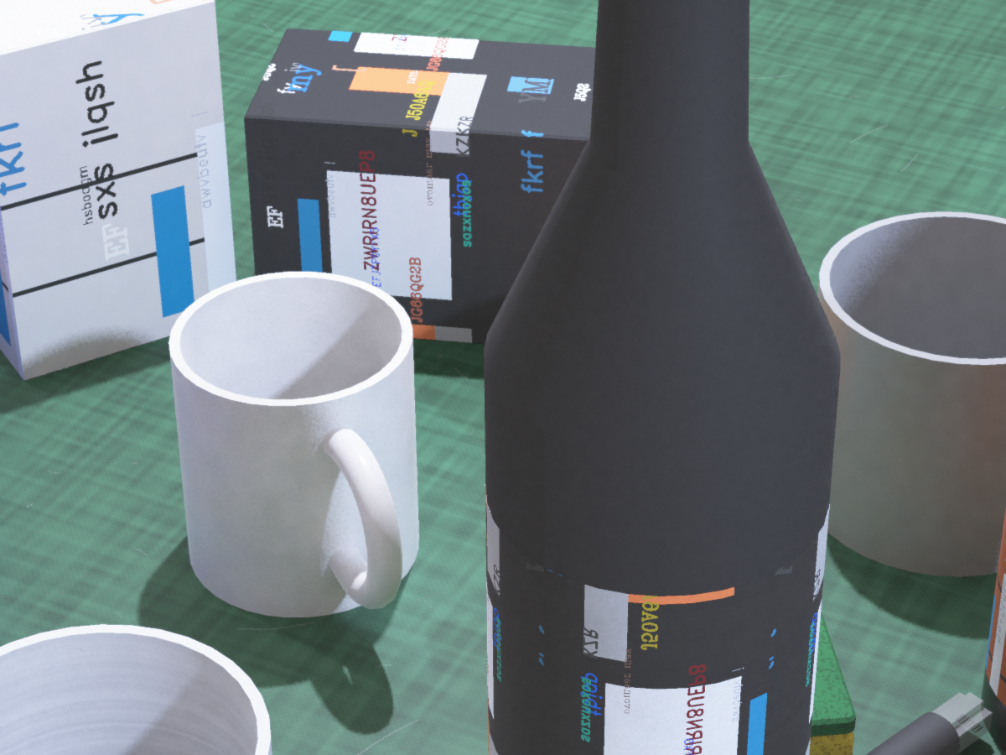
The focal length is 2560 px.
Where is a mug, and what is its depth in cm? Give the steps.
Location: (298, 454)
Endpoints: (288, 272), (300, 616)
Apparent size = sqrt((300 - 288)^2 + (616 - 272)^2) = 344 px
Real size ≈ 10.4 cm
Distance from the camera = focal length * real size / apparent size = 2560 * 10.4 / 344 = 77.4 cm
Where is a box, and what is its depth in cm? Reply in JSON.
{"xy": [414, 164], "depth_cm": 84.8}
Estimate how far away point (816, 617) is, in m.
0.571
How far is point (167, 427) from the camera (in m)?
0.846
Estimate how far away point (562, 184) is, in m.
0.844
